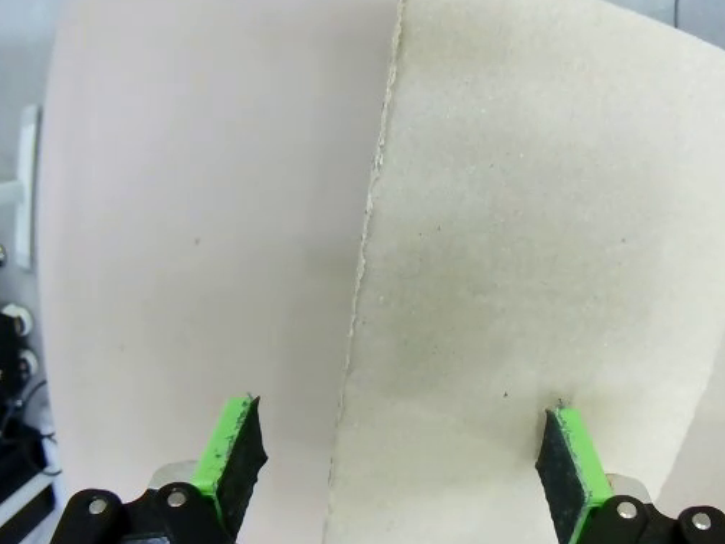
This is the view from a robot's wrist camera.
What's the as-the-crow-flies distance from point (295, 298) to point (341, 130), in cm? approx. 9.3 cm
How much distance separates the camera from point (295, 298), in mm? approx. 281 mm
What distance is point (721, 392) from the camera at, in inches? approx. 9.5 in
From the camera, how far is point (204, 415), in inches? approx. 12.3 in
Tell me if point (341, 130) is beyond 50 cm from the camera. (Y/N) N
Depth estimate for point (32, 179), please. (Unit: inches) approx. 49.8 in
